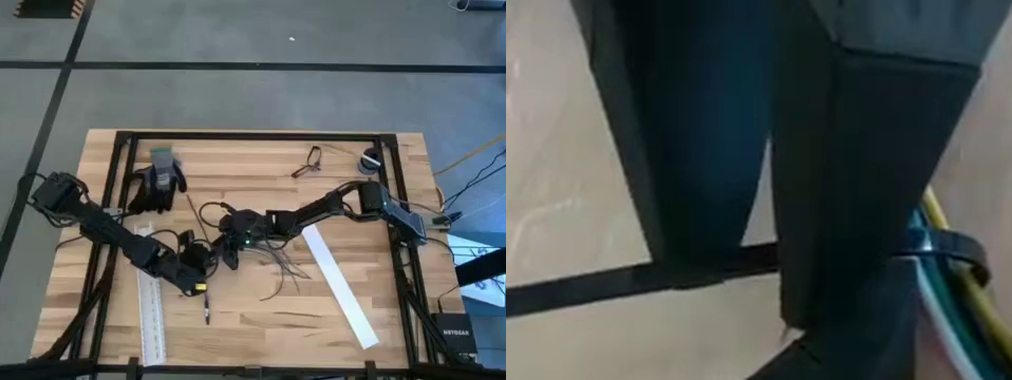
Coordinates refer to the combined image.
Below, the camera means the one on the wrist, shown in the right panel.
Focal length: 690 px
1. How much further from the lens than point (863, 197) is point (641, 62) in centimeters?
Point (641, 62) is farther by 2.1cm.
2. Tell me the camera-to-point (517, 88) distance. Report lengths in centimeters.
That's 15.3cm.
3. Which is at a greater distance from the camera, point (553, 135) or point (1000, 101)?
Point (553, 135) is farther.
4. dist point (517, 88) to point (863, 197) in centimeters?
Roughly 10.0cm in a straight line.
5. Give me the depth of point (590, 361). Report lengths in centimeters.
Close to 12.4cm.
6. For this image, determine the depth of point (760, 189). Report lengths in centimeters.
12.0cm from the camera.
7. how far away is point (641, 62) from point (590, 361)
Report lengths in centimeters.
My estimate is 5.5cm.
